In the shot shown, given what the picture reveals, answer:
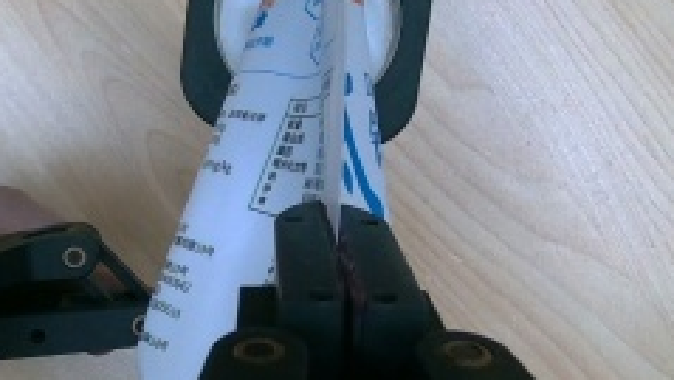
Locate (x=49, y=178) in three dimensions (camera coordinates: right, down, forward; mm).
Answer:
(-128, -5, 263)

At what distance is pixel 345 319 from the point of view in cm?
8.2

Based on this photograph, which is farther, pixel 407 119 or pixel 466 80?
pixel 466 80

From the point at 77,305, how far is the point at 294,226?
65 millimetres

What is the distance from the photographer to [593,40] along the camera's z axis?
11.18 inches

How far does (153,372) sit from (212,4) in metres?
0.110

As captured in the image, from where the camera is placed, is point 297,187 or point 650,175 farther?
point 650,175

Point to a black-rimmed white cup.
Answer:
[246, 1]

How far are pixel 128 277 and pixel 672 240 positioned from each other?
25.3 centimetres

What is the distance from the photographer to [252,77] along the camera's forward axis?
0.155 meters

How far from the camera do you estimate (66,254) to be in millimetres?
134

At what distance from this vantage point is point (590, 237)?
0.953 ft

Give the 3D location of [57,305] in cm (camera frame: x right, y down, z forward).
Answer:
(-6.4, 2.7, 13.4)

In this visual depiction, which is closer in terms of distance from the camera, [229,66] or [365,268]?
[365,268]

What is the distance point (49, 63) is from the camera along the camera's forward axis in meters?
0.260

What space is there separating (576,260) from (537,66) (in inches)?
3.53

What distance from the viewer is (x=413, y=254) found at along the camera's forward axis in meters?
0.283

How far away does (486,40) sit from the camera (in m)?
0.279
